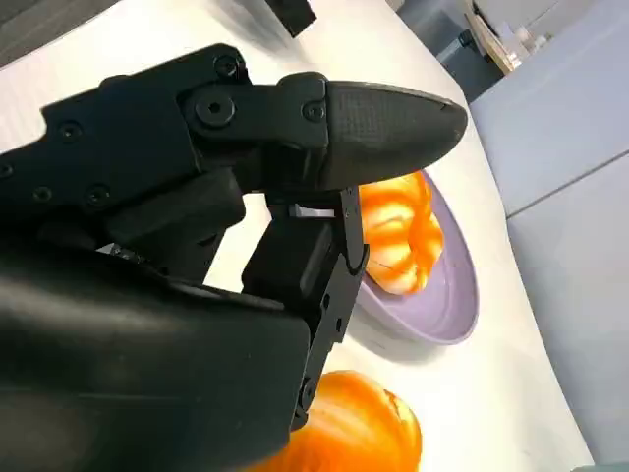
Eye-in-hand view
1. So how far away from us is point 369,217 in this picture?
Around 0.235 metres.
